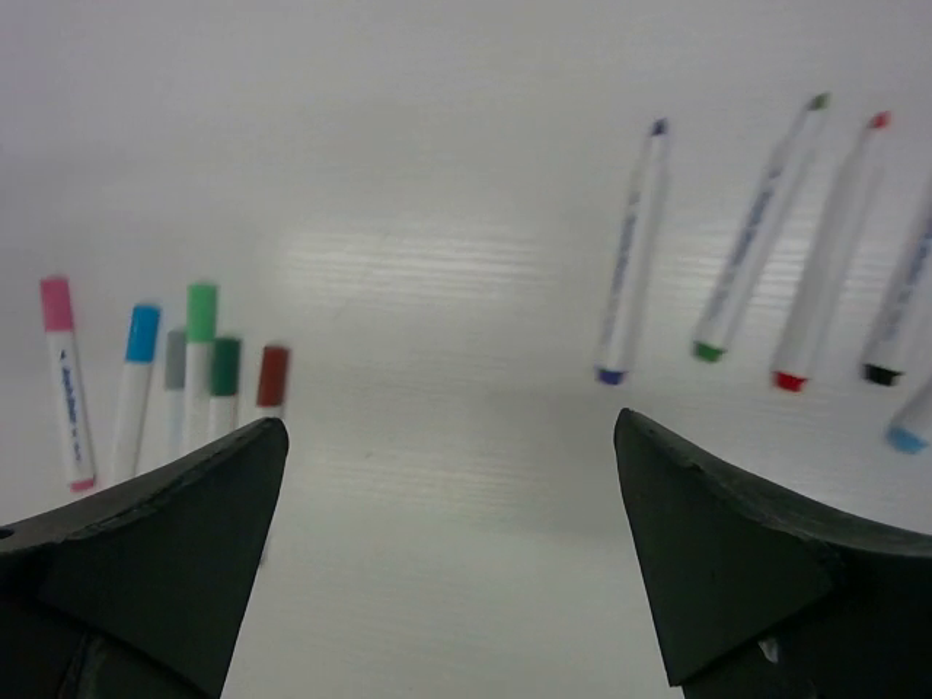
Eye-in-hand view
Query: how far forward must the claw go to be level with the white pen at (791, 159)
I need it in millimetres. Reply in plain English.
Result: The along-axis distance from the fingertips to the white pen at (791, 159) works out to 126 millimetres.
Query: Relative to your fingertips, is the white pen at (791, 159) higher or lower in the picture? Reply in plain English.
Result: The white pen at (791, 159) is higher in the picture.
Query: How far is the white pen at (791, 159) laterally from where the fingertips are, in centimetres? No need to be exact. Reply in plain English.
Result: I need to move sideways to line up with the white pen at (791, 159), and the move is 14 centimetres right.
